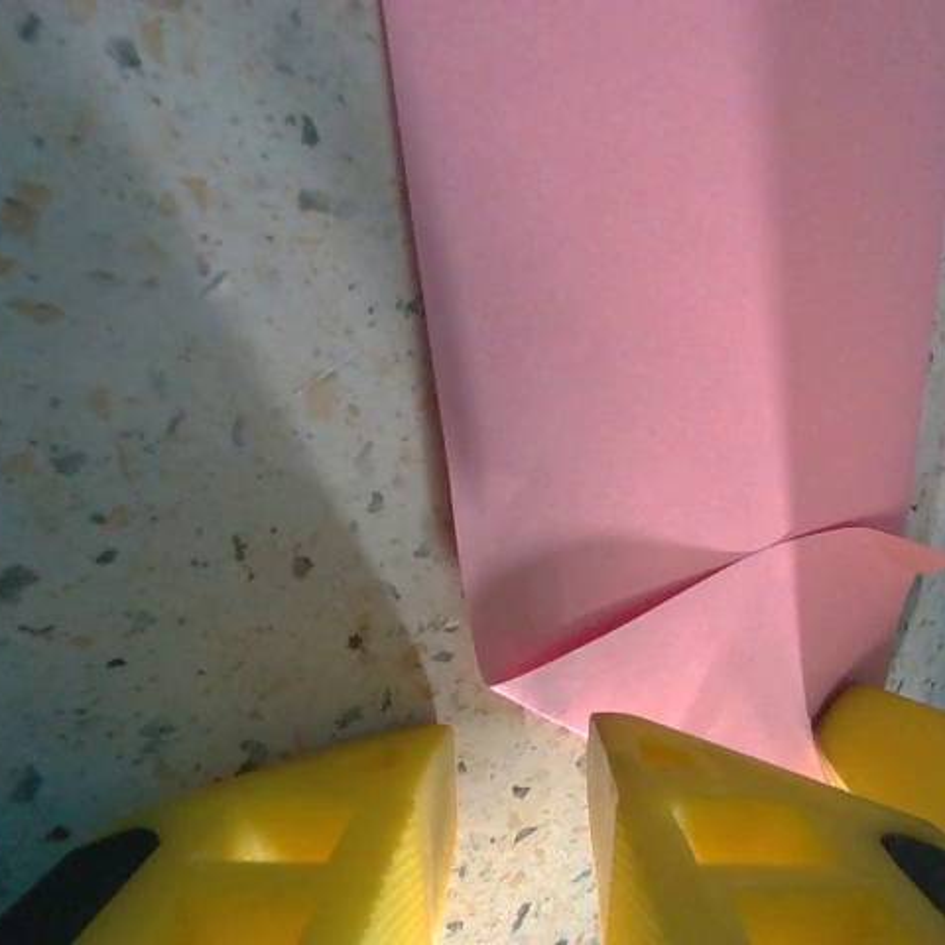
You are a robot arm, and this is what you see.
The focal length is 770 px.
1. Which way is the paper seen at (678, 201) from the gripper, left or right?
right
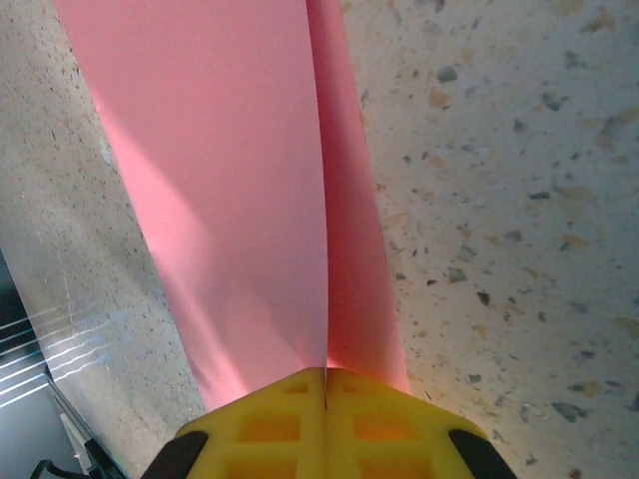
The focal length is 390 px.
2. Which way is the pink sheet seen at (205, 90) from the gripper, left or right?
left
